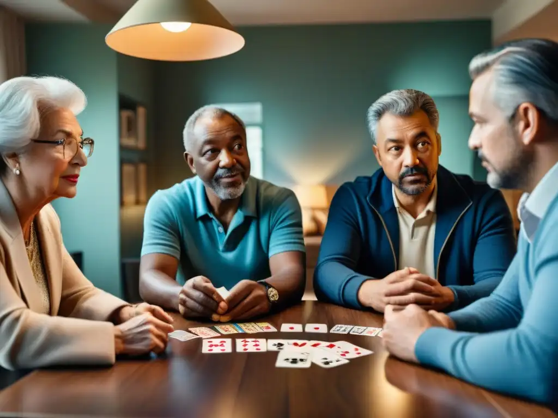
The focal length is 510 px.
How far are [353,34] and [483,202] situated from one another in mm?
5273

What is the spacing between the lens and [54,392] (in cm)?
104

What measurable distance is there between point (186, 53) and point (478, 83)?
1.29m

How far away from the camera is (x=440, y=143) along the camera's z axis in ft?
6.72

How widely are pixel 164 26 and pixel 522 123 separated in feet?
4.57

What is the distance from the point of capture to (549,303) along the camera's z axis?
0.93 m

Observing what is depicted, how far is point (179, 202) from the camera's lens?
2.14 metres

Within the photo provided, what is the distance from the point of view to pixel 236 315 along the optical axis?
1598 mm

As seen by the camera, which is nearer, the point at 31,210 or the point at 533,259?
the point at 533,259

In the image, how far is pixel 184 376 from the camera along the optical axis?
112 cm

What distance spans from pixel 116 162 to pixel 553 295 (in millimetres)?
4648

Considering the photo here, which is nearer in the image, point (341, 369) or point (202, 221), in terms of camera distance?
point (341, 369)

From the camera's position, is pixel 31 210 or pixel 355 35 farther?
pixel 355 35

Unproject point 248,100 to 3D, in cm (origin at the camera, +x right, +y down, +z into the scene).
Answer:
(-40, -145, 683)

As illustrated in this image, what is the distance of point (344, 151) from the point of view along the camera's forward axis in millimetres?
6805

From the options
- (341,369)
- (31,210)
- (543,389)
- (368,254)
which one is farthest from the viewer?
(368,254)

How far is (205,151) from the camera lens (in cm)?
210

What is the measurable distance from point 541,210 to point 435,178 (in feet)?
3.23

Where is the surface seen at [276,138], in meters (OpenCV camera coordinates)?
(-0.03, -0.94, 6.84)

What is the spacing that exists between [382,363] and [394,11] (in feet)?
19.2

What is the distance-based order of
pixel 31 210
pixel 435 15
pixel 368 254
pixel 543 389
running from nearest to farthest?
pixel 543 389
pixel 31 210
pixel 368 254
pixel 435 15

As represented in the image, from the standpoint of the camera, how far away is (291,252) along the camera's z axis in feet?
6.71

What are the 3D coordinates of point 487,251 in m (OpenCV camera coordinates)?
(0.77, 0.16, 1.88)
